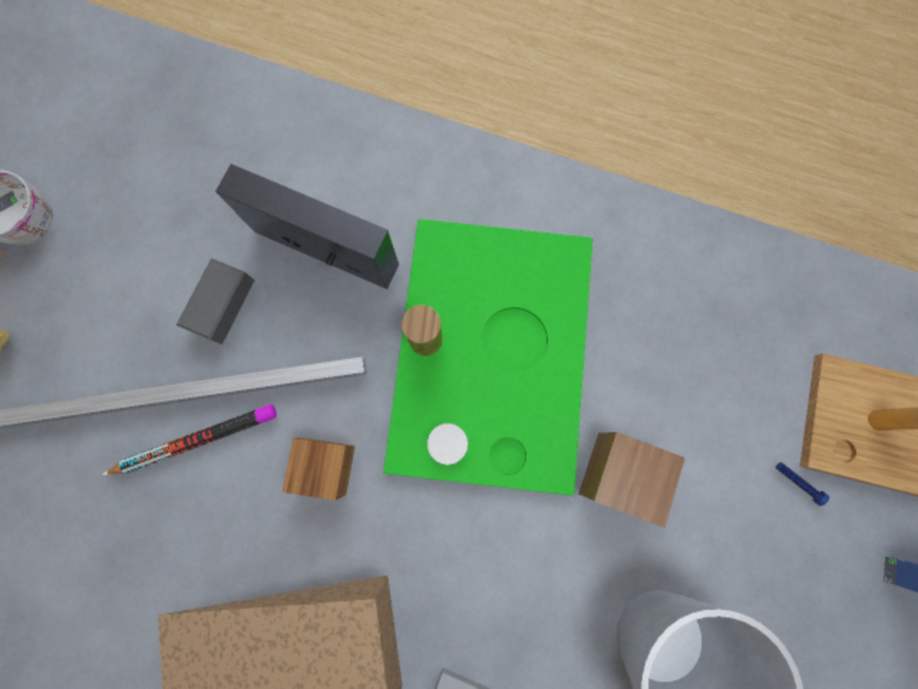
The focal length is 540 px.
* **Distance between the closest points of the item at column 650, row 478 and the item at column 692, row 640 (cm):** 3.8
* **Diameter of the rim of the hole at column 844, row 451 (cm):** 1.5
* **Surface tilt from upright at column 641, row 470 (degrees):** 90
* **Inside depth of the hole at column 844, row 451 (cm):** 0.5
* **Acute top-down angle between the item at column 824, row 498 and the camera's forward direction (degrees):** 51
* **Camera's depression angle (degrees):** 80
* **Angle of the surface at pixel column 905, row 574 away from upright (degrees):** 0
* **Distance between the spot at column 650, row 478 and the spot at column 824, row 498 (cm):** 12.9
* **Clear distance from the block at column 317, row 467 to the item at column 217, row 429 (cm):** 2.5
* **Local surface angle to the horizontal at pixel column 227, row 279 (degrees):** 1
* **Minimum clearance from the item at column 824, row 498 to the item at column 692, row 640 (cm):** 10.3
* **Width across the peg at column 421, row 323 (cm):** 2.3
